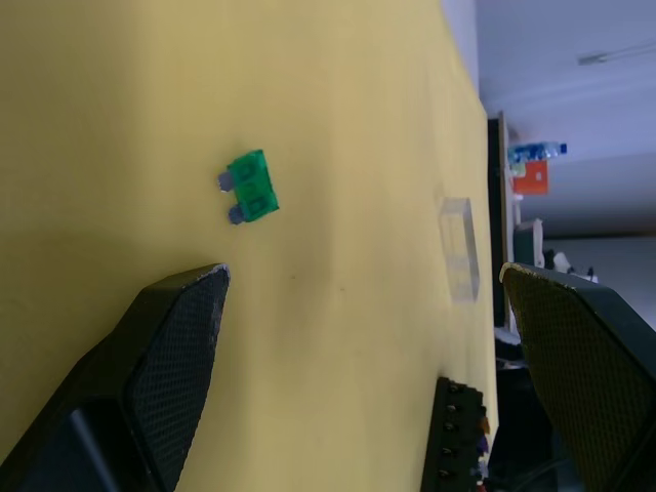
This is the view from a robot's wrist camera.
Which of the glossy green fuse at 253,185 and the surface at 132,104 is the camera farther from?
The glossy green fuse at 253,185
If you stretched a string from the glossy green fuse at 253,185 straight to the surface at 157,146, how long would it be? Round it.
Approximately 3 cm
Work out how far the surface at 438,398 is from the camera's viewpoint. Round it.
Approximately 29 cm
